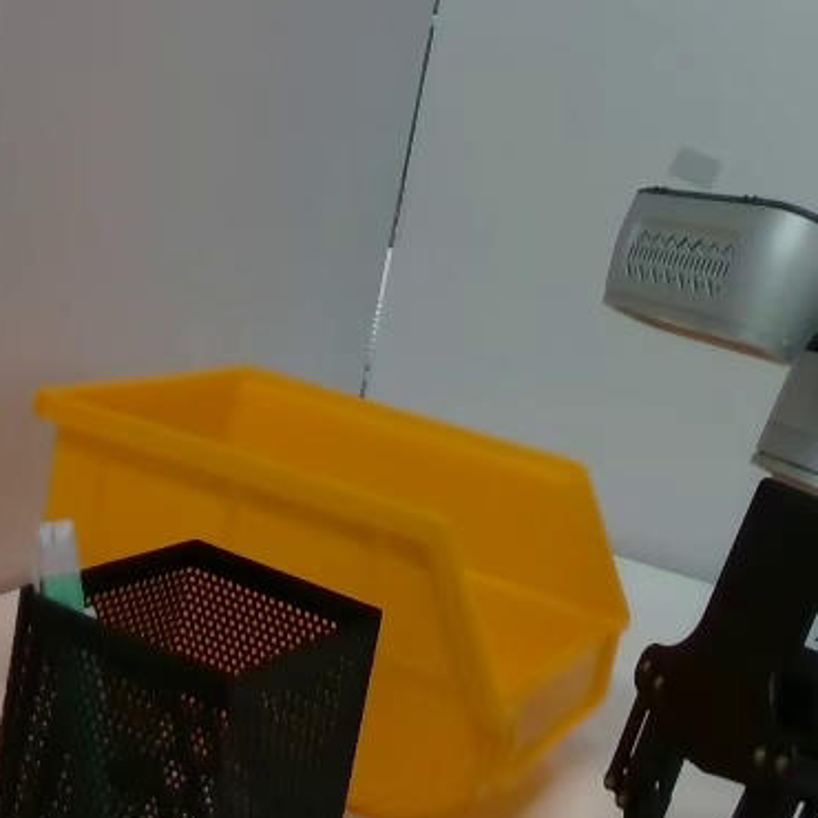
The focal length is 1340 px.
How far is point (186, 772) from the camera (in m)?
0.33
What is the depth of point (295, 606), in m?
0.40
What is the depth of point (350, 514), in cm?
46.4
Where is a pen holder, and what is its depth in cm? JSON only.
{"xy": [189, 717], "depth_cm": 33.0}
